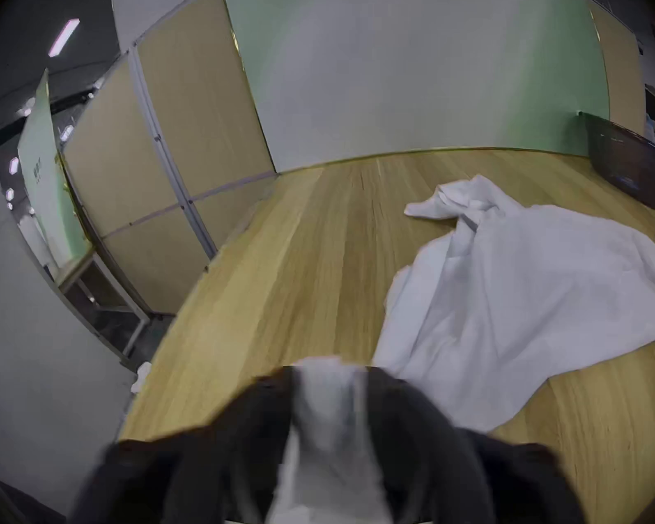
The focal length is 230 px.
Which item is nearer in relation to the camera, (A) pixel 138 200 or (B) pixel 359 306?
(B) pixel 359 306

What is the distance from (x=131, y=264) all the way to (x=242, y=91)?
1180mm

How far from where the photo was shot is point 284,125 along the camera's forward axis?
54.7 cm

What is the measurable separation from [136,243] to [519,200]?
1.440 metres

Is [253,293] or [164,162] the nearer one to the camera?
[253,293]

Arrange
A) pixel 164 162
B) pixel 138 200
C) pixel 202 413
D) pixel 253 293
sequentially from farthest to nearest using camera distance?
pixel 138 200 > pixel 164 162 > pixel 253 293 > pixel 202 413

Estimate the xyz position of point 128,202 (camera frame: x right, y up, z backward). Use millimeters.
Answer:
(-909, 278, -793)

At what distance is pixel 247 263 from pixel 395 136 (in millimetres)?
475

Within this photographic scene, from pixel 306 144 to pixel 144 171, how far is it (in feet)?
2.176

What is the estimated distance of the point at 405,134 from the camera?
51.2 cm

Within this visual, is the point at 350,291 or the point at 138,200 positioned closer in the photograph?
the point at 350,291

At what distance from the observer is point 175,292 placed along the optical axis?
3.686 ft

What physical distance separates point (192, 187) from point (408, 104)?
71.6 cm

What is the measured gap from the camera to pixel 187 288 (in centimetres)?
107.4

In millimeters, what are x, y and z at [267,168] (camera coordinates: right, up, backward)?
(-175, 273, -631)

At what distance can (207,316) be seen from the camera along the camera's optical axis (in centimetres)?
24.8

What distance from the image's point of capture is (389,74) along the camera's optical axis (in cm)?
42.6

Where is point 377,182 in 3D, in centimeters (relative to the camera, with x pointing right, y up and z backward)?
(9.5, 15.1, -42.3)

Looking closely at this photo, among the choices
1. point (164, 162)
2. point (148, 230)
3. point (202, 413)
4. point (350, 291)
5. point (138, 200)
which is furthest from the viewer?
point (148, 230)

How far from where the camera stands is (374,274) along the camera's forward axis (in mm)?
238

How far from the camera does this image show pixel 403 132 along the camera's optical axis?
512 mm

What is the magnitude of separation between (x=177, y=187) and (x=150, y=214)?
0.831ft

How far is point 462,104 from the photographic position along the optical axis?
1.409 feet
